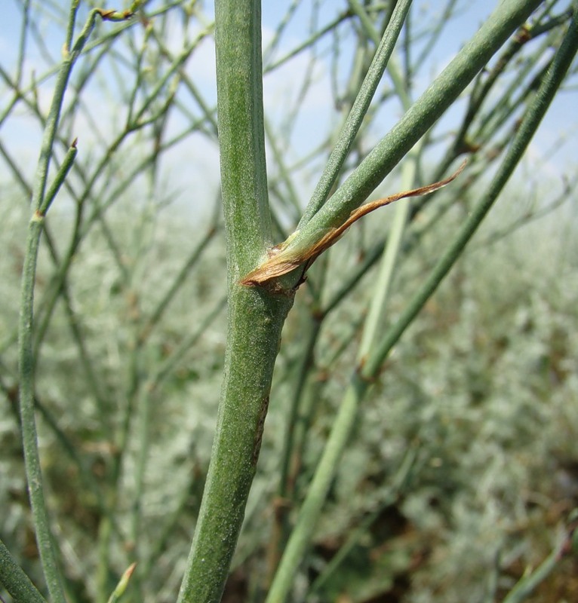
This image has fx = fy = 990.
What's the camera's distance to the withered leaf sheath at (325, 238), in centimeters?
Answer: 9.7 centimeters
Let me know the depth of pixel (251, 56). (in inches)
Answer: 3.9 inches
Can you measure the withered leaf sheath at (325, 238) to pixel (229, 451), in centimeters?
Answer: 2.3 centimeters
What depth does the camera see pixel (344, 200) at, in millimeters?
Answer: 96 millimeters
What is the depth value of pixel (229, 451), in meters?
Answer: 0.100 meters
